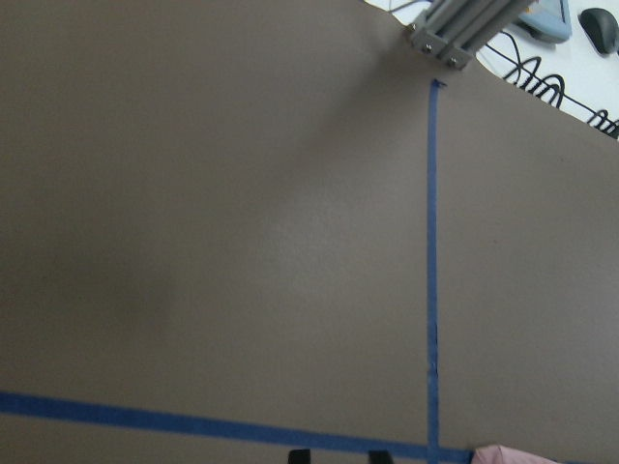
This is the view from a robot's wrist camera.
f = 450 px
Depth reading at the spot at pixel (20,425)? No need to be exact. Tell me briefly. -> Somewhere near 22 cm.
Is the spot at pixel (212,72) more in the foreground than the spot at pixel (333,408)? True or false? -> false
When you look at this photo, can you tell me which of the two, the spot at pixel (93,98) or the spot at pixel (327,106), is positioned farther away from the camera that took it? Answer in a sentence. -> It's the spot at pixel (327,106).
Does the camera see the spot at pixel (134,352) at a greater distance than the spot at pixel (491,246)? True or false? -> false
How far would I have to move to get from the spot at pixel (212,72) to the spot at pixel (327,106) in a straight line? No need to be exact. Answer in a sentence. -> My estimate is 10 cm.
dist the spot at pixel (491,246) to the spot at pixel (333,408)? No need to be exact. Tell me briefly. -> roughly 22 cm
